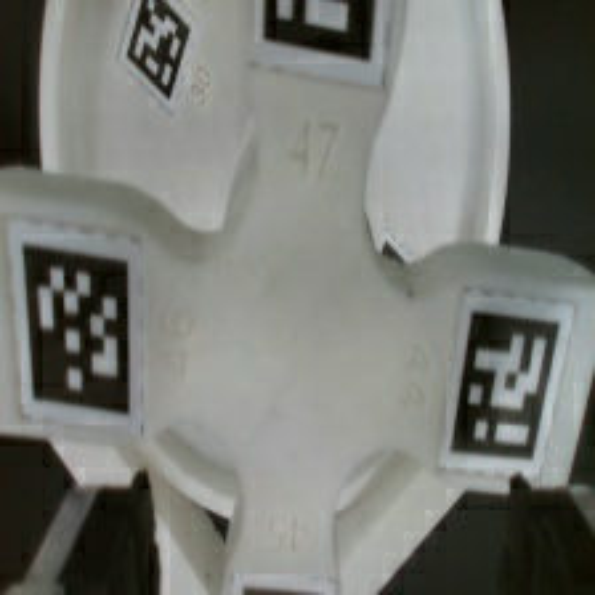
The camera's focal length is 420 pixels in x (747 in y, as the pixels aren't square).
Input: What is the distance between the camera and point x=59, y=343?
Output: 0.085 metres.
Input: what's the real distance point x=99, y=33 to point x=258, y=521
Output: 0.142 metres.
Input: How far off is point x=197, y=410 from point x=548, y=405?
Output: 0.077 metres.
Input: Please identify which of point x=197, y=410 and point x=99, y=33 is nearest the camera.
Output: Point x=197, y=410.
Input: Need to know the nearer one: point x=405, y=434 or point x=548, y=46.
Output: Point x=405, y=434.
